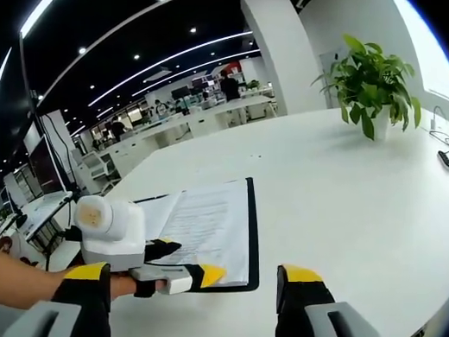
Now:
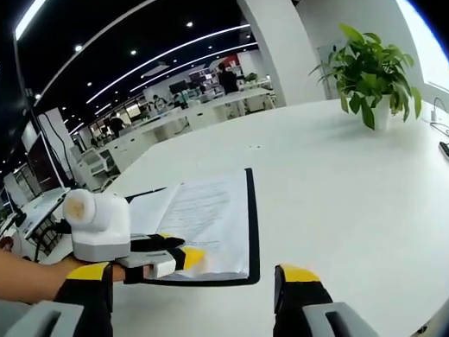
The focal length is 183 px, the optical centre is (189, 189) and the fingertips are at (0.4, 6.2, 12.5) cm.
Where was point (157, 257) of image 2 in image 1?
[172, 272]
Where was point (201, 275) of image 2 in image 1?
[204, 282]
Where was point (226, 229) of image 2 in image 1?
[228, 238]
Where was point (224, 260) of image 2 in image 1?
[226, 268]
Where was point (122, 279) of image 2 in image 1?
[132, 292]
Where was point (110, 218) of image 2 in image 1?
[126, 227]
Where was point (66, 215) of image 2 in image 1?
[78, 222]
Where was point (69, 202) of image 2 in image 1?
[83, 209]
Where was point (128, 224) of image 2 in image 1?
[143, 233]
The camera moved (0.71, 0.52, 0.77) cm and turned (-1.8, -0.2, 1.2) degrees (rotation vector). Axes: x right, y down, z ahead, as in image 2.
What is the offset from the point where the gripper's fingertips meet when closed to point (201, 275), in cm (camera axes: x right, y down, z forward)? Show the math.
In image 1: (204, 282)
Lens distortion: too large to triangulate
Estimated depth ~ 23.6 cm
Right of the camera ~ 1.7 cm
Down from the camera ~ 12.0 cm
Offset = (right, down, depth) - fingertips = (1.7, 12.0, 23.6) - (0.4, 6.2, 12.5) = (1.3, 5.8, 11.1) cm
Between the fingers? no
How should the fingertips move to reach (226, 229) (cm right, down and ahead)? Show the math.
In image 1: (228, 238)
Lens distortion: small
Without the rotation = (228, 238) rotated by (1.8, 0.2, -1.2) degrees = (229, 231)
Shift in x = 229 - 226 = 3 px, too small to triangulate
Estimated depth ~ 29.4 cm
Right of the camera ~ 6.2 cm
Down from the camera ~ 6.6 cm
Offset = (right, down, depth) - fingertips = (6.2, 6.6, 29.4) - (0.4, 6.2, 12.5) = (5.8, 0.4, 16.9) cm
Between the fingers? no
